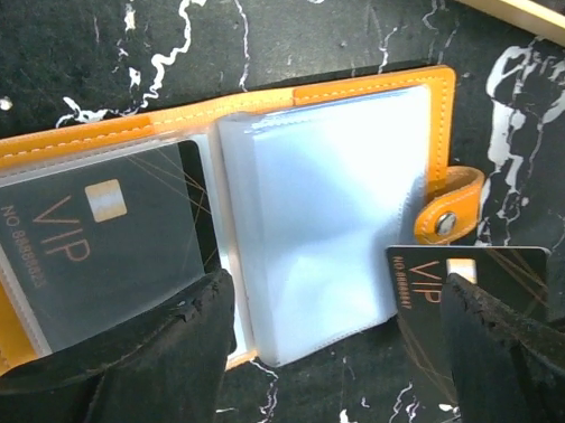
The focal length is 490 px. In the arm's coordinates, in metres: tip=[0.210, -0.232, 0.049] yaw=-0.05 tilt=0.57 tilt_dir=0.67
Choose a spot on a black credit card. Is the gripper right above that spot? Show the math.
Black credit card: at (99, 225)
Where the gripper would land: (311, 246)
Offset right in the image ~ -0.062 m
Offset up in the image ~ 0.020 m
Image right, in the arm's axes = (cos(yaw), sin(yaw)) = (cos(-0.05), sin(-0.05)) = (0.999, -0.050)
Image up, in the arm's axes = (-sin(yaw), cos(yaw)) = (0.050, 0.999)
Move = offset right * image right + offset up * image up = -0.062 * (0.999, -0.050) + 0.020 * (0.050, 0.999) = (-0.061, 0.023) m
Goal = tip + move = (0.210, -0.232) + (-0.061, 0.023) = (0.149, -0.209) m
Length of the move = sqrt((-0.061)**2 + 0.023**2) = 0.065 m
Lined up (within 0.02 m)? 0.065 >= 0.02, so no
